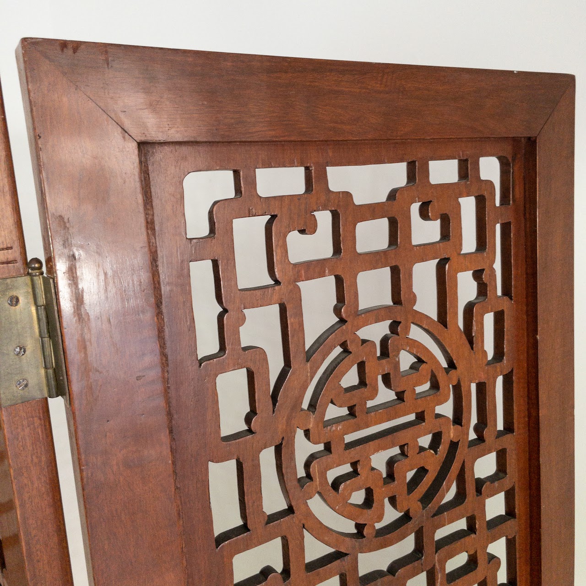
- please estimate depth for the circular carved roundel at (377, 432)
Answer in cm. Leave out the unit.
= 61.4
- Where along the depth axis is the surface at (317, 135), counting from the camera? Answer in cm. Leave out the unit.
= 54.2
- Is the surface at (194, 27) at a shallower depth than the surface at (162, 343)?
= No.
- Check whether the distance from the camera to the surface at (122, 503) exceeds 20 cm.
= Yes.
